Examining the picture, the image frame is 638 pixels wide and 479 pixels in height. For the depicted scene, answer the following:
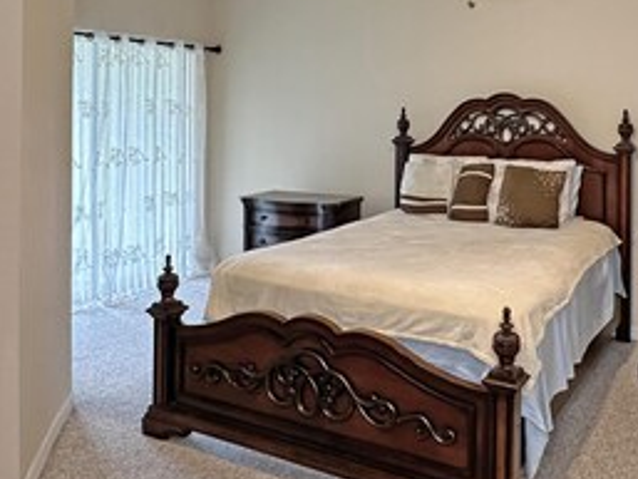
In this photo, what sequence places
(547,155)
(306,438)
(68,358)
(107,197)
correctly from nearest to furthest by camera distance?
(306,438) < (68,358) < (547,155) < (107,197)

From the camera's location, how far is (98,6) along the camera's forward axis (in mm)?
4742

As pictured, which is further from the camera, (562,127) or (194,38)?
(194,38)

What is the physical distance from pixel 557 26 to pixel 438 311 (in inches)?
96.8

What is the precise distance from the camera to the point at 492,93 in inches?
170

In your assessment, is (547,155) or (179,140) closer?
(547,155)

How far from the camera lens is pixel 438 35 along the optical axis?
14.7ft

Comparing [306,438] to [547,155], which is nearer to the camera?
[306,438]

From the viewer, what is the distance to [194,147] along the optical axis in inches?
221

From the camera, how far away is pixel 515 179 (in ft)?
12.6

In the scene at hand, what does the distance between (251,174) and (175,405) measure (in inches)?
113

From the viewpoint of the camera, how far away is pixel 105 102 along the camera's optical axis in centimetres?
485

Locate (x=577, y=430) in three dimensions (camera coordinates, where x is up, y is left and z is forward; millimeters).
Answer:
(-800, -1134, 3004)

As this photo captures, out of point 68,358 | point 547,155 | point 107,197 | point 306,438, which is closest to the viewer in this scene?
point 306,438

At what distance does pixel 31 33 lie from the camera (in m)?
2.51

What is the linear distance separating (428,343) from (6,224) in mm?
1511

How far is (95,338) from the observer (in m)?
4.45

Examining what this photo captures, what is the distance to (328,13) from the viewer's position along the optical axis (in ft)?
16.4

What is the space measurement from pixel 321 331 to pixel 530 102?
2.32m

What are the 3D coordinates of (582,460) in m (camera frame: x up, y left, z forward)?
(-0.85, -1.06, 2.77)

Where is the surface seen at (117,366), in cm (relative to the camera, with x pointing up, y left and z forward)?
(-62, 103, 400)

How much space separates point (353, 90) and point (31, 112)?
2823 millimetres

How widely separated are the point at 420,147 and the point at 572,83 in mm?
1120
